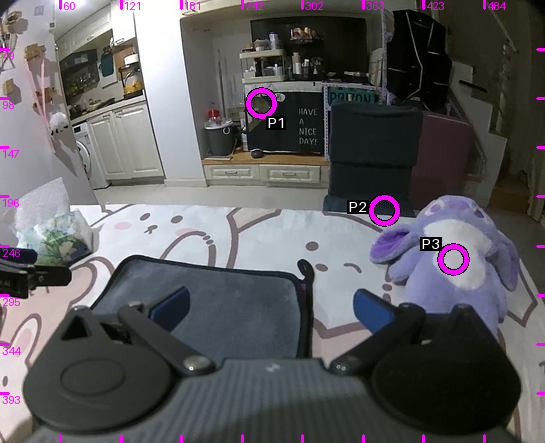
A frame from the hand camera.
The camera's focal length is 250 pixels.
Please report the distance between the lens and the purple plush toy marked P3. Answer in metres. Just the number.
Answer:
0.24
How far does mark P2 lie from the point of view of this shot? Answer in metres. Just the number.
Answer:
0.97
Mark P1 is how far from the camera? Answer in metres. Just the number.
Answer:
1.74
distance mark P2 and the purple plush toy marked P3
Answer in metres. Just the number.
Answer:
0.78
